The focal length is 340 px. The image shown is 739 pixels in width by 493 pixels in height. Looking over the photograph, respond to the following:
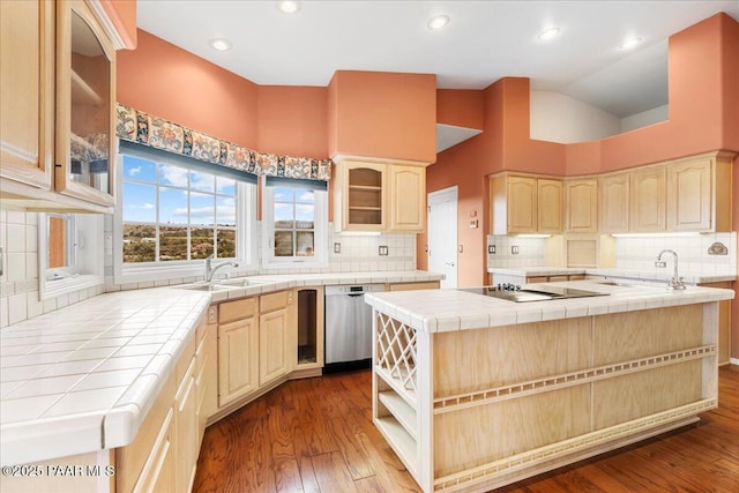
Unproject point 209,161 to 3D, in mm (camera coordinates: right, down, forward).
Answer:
(-1346, -719, 2826)

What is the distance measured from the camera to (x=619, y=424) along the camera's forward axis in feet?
6.23

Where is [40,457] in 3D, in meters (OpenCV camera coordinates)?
(-0.60, 0.39, 0.61)

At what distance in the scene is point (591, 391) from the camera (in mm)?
1829

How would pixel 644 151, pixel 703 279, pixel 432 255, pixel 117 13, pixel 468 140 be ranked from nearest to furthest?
pixel 117 13 → pixel 703 279 → pixel 644 151 → pixel 468 140 → pixel 432 255

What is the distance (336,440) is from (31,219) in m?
1.93

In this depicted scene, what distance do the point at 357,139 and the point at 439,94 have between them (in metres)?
1.49

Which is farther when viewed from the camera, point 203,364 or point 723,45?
point 723,45

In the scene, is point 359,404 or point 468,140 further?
point 468,140

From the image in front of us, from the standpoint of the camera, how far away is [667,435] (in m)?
2.08

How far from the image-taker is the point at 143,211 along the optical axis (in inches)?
99.0

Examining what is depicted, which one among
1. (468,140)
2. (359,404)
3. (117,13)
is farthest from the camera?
(468,140)

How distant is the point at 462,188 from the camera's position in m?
4.90

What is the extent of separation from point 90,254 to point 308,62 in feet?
8.07

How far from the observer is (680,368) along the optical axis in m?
2.10

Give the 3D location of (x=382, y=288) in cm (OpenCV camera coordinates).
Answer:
(13, 39, 319)

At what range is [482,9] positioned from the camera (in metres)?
2.73

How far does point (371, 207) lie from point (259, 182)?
1.16 m

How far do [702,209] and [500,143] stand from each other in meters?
2.09

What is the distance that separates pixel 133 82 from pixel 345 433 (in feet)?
9.30

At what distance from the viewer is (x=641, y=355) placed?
6.44 feet

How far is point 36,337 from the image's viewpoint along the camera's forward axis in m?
1.14

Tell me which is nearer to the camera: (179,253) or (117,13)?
(117,13)
